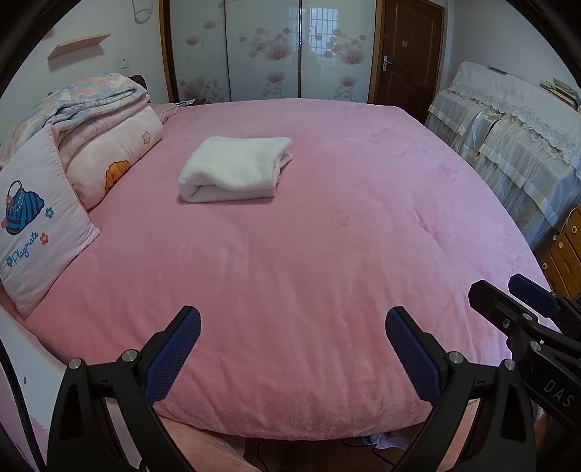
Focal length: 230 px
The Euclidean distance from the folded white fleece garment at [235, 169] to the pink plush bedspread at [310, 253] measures 297 millimeters.
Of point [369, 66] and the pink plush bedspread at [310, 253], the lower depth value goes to the pink plush bedspread at [310, 253].
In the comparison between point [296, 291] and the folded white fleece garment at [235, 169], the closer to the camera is point [296, 291].
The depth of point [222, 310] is 340 millimeters.
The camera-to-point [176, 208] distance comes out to 531 millimeters.
